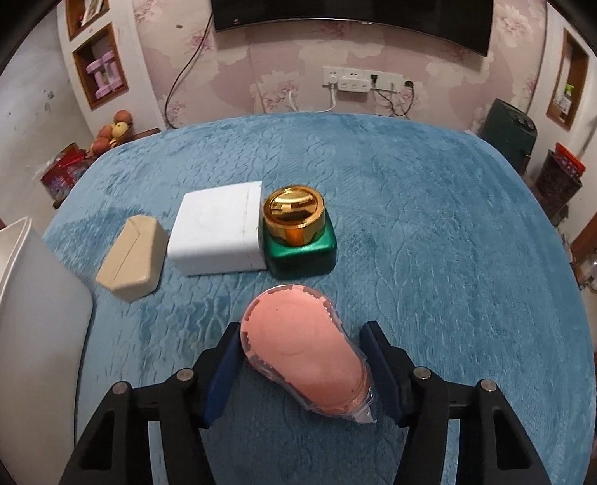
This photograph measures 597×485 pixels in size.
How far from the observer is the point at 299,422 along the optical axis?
9.1 centimetres

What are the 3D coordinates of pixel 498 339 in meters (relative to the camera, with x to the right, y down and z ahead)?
(0.126, 0.057, 0.102)

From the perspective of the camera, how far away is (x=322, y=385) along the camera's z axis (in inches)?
3.38

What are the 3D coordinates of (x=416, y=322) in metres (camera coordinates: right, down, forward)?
(0.067, 0.044, 0.118)

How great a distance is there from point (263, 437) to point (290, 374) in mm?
41

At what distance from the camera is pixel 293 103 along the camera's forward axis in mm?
928

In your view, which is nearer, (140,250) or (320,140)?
(140,250)

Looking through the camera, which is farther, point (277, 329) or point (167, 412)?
point (277, 329)

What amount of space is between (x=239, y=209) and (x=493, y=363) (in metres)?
0.18

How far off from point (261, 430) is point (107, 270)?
14.2cm

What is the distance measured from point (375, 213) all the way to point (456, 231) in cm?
6.7

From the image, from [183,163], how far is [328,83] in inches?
34.53

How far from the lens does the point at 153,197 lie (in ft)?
0.67

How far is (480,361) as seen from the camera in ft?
0.32

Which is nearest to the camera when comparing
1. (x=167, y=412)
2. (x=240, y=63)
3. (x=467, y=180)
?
(x=167, y=412)

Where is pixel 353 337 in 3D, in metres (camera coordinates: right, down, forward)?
(0.028, 0.049, 0.116)

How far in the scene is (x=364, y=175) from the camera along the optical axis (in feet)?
0.64

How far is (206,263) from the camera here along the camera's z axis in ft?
0.45

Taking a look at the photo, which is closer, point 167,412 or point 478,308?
point 167,412

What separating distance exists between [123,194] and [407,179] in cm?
29.2

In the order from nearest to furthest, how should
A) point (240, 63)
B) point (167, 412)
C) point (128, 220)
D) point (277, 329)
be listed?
point (167, 412) → point (277, 329) → point (128, 220) → point (240, 63)

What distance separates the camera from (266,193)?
0.615 ft

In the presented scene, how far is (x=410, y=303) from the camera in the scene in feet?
0.41
